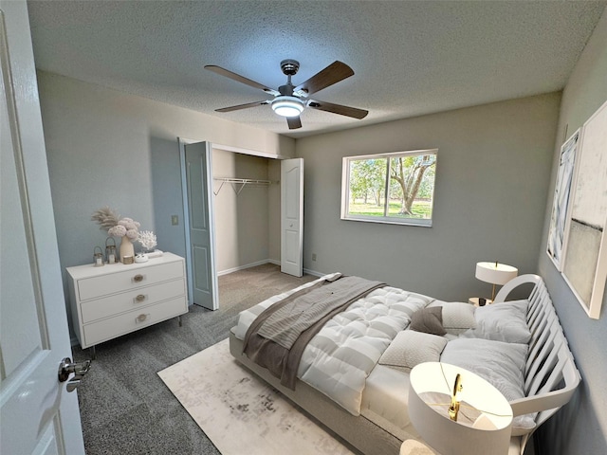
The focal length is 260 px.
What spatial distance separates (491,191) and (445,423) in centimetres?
278

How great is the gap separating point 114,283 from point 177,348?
0.81 metres

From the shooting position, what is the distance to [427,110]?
9.77 feet

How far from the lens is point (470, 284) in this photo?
302 cm

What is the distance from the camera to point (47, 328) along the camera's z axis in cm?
68

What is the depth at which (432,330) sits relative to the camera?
176 cm

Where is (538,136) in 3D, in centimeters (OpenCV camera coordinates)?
(232, -89, 252)

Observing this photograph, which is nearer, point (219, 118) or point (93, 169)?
point (93, 169)

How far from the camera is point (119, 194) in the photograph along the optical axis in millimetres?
2637

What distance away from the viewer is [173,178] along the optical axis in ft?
9.96

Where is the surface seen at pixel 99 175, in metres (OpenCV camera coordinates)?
(-2.00, -0.51, 2.49)

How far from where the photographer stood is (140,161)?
9.06 ft

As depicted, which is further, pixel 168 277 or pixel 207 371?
pixel 168 277

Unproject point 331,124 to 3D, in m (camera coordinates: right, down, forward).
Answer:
(0.40, -1.46, 3.61)

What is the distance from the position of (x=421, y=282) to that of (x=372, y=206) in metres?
1.27

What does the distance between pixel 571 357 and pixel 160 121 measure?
12.2ft

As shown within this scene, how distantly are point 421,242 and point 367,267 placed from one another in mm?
884

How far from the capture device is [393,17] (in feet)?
4.75

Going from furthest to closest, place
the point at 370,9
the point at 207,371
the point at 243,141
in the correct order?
the point at 243,141 → the point at 207,371 → the point at 370,9

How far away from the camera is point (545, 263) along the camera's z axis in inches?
84.4

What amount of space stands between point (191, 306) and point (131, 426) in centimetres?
172

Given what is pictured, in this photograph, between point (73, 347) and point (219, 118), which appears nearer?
point (73, 347)

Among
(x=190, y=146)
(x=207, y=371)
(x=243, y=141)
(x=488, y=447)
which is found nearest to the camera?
(x=488, y=447)
